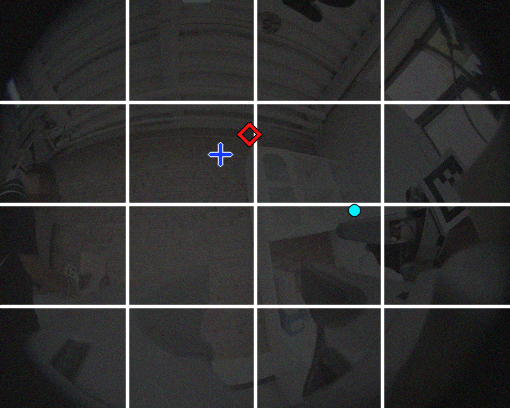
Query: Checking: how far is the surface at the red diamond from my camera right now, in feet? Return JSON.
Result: {"result_ft": 4.4}
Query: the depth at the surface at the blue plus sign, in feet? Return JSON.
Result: {"result_ft": 3.7}
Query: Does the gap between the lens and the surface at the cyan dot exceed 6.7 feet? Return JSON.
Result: {"result": false}
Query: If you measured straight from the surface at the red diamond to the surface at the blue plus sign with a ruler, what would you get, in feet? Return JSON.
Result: {"result_ft": 1.7}
